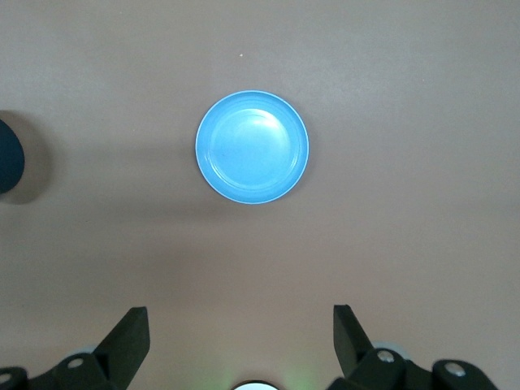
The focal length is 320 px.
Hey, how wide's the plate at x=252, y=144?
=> About 19.7cm across.
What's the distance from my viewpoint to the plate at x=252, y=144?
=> 55.8cm, roughly.
